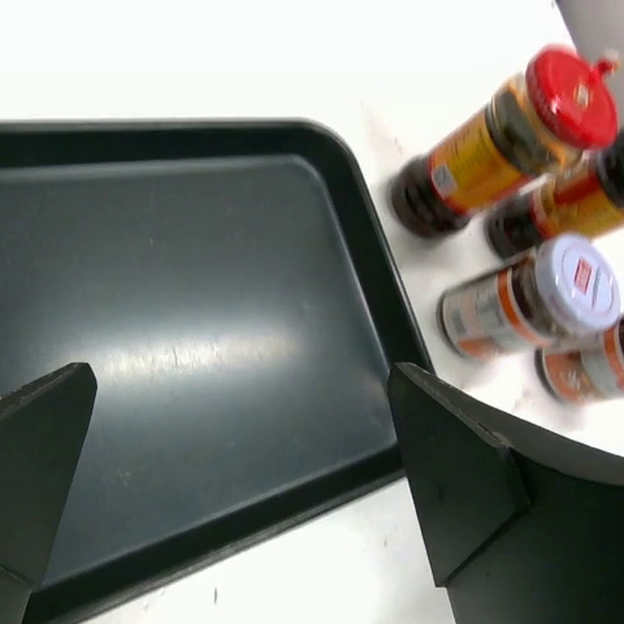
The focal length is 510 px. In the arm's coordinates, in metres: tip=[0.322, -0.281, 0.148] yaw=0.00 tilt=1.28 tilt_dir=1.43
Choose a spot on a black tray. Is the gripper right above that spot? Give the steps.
Black tray: pixel (203, 260)
Going straight down, the gripper lands at: (139, 435)
Offset right in the image ≈ 0.029 m
Offset up in the image ≈ 0.105 m
Image right, in the arm's axes = (cos(yaw), sin(yaw)) = (cos(0.00), sin(0.00)) = (1.000, 0.000)
Image up, in the arm's axes = (-sin(yaw), cos(yaw)) = (0.000, 1.000)
Move = offset right × image right + offset up × image up = 0.029 × (1.000, 0.000) + 0.105 × (0.000, 1.000) = (0.029, 0.105) m
Target = tip + move = (0.322, -0.281) + (0.029, 0.105) = (0.351, -0.176) m
Distance to move = √(0.029² + 0.105²) = 0.109 m
Lined up (within 0.02 m)? 0.109 ≥ 0.02, so no
